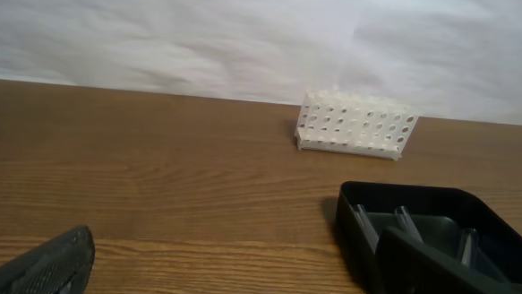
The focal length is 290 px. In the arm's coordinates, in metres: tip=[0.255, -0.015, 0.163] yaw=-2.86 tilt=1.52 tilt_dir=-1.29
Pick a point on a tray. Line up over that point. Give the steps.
Tray: at (418, 226)
Going straight down, the gripper lands: below the image
Gap right in the image ≈ 0.251 m
Gap up in the image ≈ 0.202 m
Image right, in the arm's axes = (cos(yaw), sin(yaw)) = (cos(-2.86), sin(-2.86)) = (-0.961, -0.278)
Image up, in the arm's axes = (-sin(yaw), cos(yaw)) = (0.278, -0.961)
Move = gap right × image right + gap up × image up = 0.251 × (-0.961, -0.278) + 0.202 × (0.278, -0.961) = (-0.185, -0.264) m
Goal = tip + move = (0.255, -0.015) + (-0.185, -0.264) = (0.070, -0.279) m
Distance to move = √((-0.185)² + (-0.264)²) = 0.322 m
Already lined up (within 0.02 m)? 0.322 ≥ 0.02, so no
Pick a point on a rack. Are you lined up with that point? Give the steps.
Rack: at (355, 124)
Going straight down, the gripper lands: below the image
Gap right in the image ≈ 0.205 m
Gap up in the image ≈ 0.364 m
Image right, in the arm's axes = (cos(yaw), sin(yaw)) = (cos(-2.86), sin(-2.86)) = (-0.961, -0.278)
Image up, in the arm's axes = (-sin(yaw), cos(yaw)) = (0.278, -0.961)
Move = gap right × image right + gap up × image up = 0.205 × (-0.961, -0.278) + 0.364 × (0.278, -0.961) = (-0.096, -0.407) m
Goal = tip + move = (0.255, -0.015) + (-0.096, -0.407) = (0.159, -0.422) m
Distance to move = √((-0.096)² + (-0.407)²) = 0.418 m
Lined up (within 0.02 m)? 0.418 ≥ 0.02, so no
